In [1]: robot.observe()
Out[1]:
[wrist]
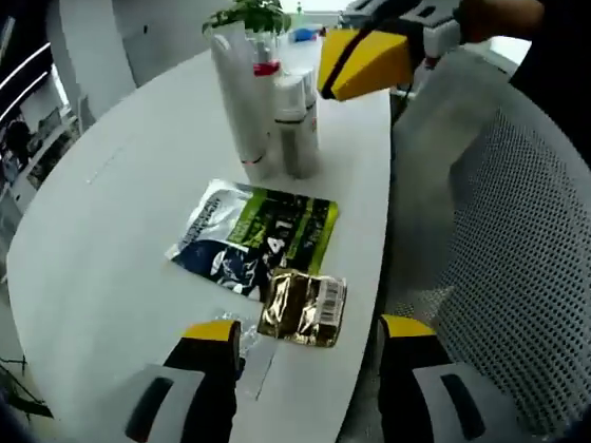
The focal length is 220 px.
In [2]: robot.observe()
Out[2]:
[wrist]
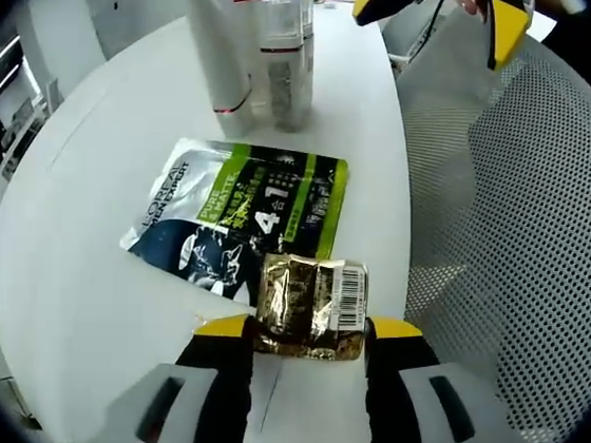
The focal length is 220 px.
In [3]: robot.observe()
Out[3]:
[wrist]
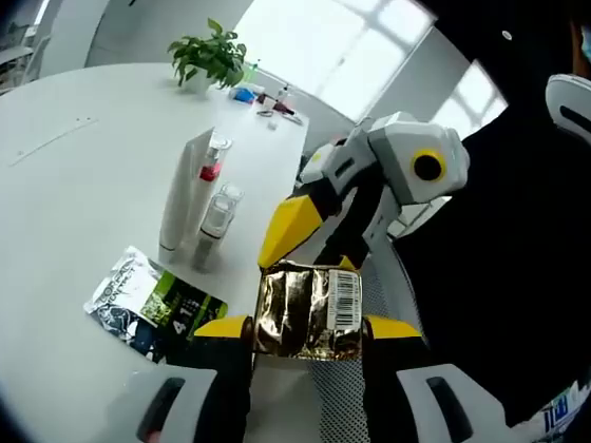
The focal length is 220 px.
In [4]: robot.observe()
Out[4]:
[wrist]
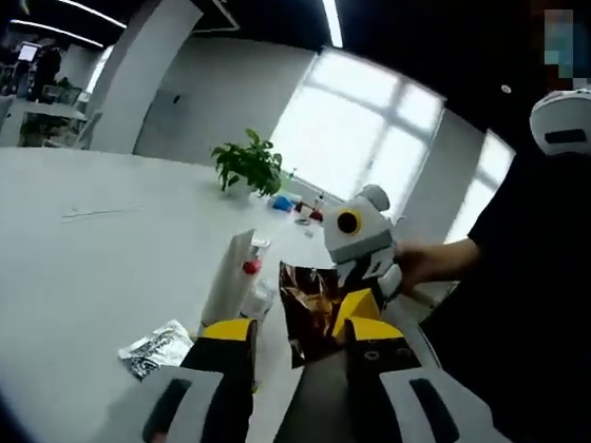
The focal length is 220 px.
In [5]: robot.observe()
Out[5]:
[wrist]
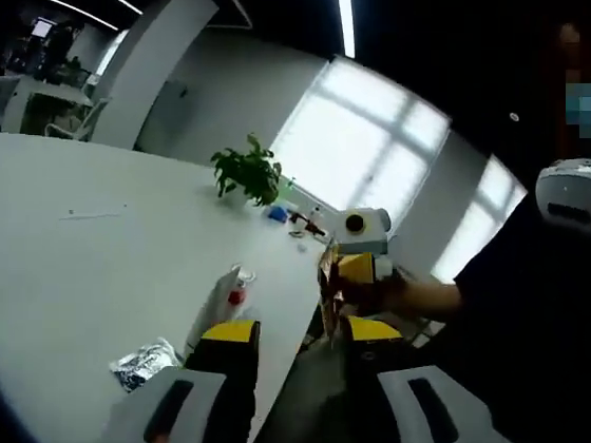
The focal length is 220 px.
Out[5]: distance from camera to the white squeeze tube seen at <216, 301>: 24.9 centimeters
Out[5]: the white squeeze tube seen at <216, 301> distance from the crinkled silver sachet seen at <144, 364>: 16.7 centimeters
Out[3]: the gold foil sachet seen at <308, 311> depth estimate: 12.7 centimeters
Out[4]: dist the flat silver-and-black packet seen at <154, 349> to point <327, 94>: 282.2 centimeters
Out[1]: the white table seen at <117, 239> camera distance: 23.9 centimeters
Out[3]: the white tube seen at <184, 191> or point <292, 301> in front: Point <292, 301>
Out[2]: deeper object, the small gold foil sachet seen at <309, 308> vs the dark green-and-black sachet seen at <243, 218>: The dark green-and-black sachet
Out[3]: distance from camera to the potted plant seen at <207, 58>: 68.6 centimeters
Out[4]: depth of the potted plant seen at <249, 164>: 102.7 centimeters
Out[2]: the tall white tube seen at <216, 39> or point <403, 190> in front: The tall white tube seen at <216, 39>
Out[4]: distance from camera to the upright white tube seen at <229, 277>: 25.6 centimeters
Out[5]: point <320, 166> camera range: 252.8 centimeters
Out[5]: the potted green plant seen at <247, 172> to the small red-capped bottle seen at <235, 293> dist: 80.8 centimeters
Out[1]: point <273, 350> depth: 16.1 centimeters
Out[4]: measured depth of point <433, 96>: 207.1 centimeters
